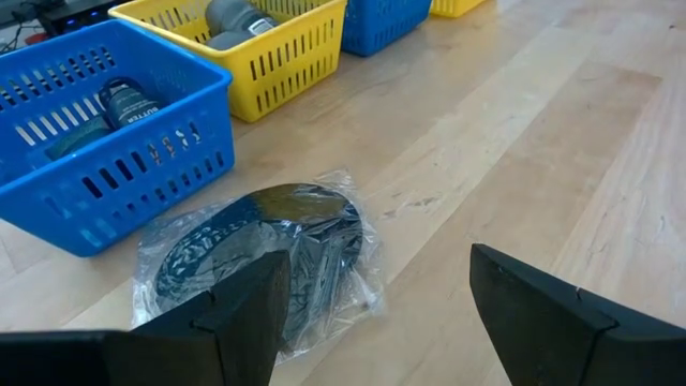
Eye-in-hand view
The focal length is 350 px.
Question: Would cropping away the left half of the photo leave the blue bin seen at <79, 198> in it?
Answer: no

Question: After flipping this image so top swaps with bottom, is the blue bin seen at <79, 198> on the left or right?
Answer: left

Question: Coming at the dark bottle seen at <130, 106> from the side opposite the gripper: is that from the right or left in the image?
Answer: left

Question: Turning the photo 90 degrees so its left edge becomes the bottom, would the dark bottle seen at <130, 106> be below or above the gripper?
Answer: below

